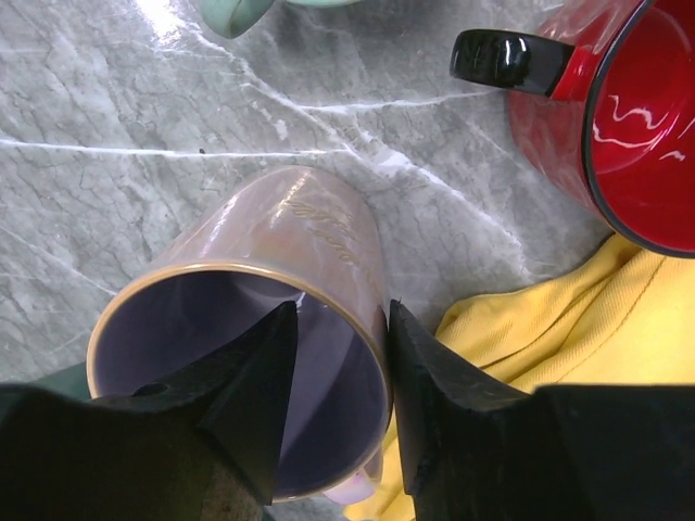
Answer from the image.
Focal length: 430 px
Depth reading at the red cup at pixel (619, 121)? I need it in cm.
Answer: I'd estimate 19.1 centimetres.
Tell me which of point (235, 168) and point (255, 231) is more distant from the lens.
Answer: Farther: point (235, 168)
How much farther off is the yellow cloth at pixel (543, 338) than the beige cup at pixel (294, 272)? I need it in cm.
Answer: 10.9 centimetres more distance.
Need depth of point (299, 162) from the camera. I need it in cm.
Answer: It's roughly 20.8 centimetres from the lens.
